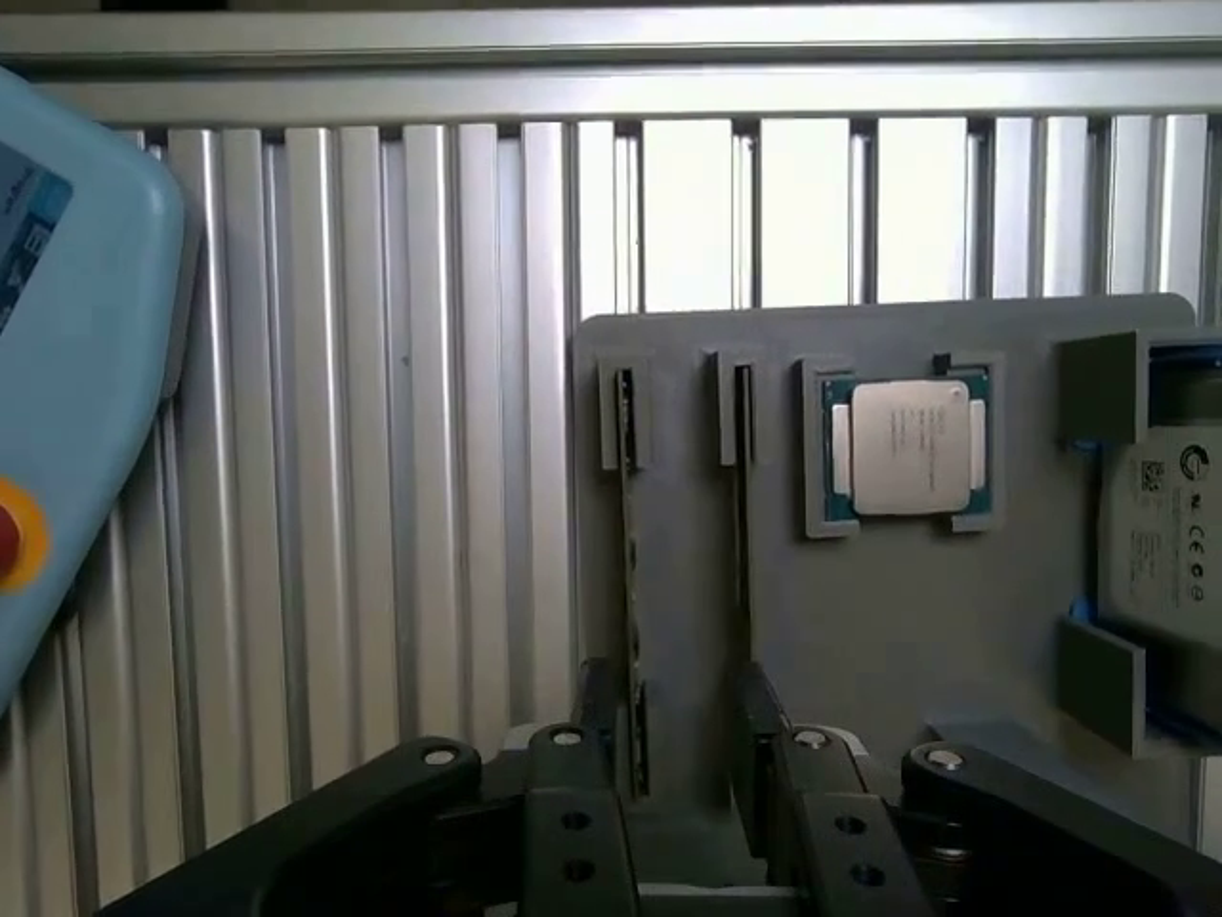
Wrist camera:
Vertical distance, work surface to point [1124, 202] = 0.000 m
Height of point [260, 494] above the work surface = 0.000 m
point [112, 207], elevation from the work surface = 0.037 m
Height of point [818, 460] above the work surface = 0.017 m
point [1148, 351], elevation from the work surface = 0.045 m
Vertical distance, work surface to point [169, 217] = 0.034 m
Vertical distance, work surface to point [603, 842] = 0.181 m
